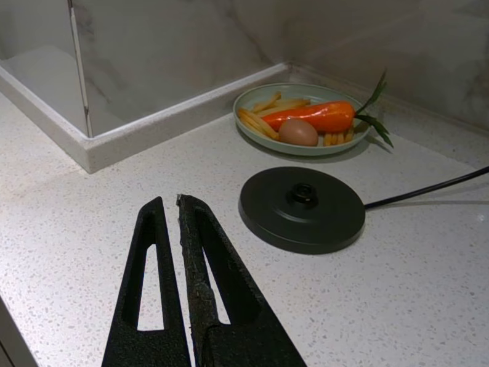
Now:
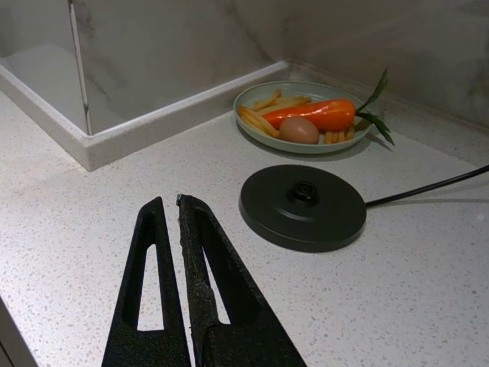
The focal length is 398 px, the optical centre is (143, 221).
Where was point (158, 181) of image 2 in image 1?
[158, 183]
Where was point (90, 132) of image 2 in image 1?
[90, 134]
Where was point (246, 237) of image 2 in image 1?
[246, 239]
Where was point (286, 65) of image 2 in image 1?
[285, 67]
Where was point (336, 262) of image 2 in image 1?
[335, 264]
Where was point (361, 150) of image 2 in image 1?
[360, 152]
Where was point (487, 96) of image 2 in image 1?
[485, 98]
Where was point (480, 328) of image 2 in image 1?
[477, 329]
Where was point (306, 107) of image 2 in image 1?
[305, 109]
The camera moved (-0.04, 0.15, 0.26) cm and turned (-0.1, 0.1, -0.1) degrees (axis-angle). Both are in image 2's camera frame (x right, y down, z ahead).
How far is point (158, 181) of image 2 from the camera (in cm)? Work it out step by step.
Same point in image 1: (158, 183)
Lens distortion: small
Without the rotation = (158, 183) rotated by (0.1, -0.1, 0.1) degrees = (157, 182)
Shift in x = 157 - 158 = -1 px, too small to triangulate
Estimated depth ≈ 51.9 cm
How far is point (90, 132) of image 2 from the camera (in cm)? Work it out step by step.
Same point in image 1: (90, 134)
Lens distortion: small
Without the rotation = (90, 134) rotated by (0.1, -0.1, 0.1) degrees = (89, 133)
Shift in x = 89 - 90 = -1 px, too small to triangulate
Estimated depth ≈ 52.9 cm
